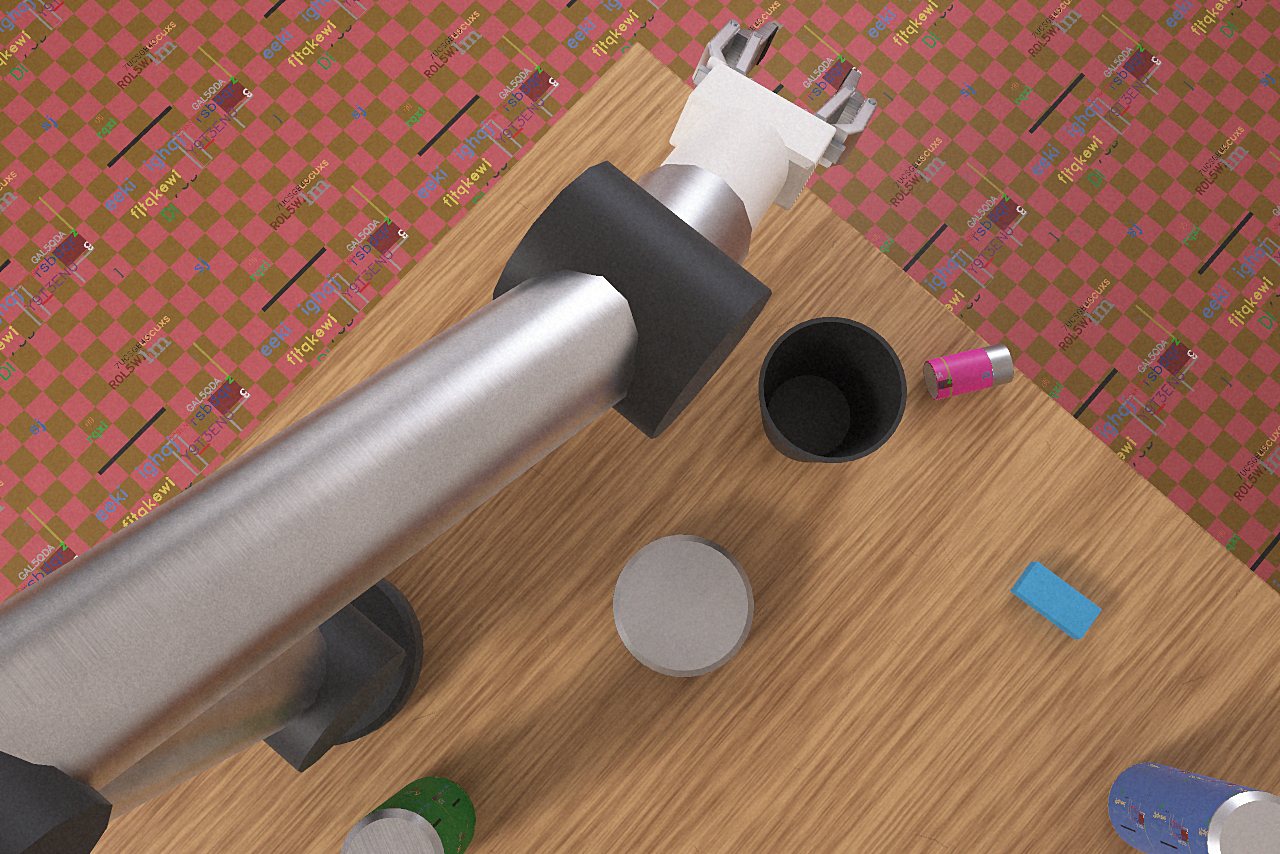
Q: How far is the cup at (831, 391) from me, looking through this camera, in mm? Return JSON.
A: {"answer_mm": 765}
Q: Looking at this photo, what's the depth of the battery at (968, 371), in mm? Return JSON.
A: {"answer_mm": 746}
Q: depth of the can at (683, 605)
Report lengths in mm. Return JSON.
A: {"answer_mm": 711}
Q: Check whether the spot at pixel (1097, 288) lies at a greater depth than the block at (1056, 600). Return JSON.
A: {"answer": true}
Q: So which is further, the spot at pixel (547, 94) or the spot at pixel (755, 273)? Return JSON.
A: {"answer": "spot at pixel (547, 94)"}
Q: How far off is the spot at pixel (1190, 827) from whoever took this picture, in mm? Return JSON.
A: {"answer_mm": 621}
Q: camera to the spot at pixel (1118, 337) distance pls
Report lengths in mm. Return JSON.
A: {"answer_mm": 1405}
Q: Depth of the spot at pixel (800, 526) from the viewer, in mm? Return JSON.
A: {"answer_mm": 755}
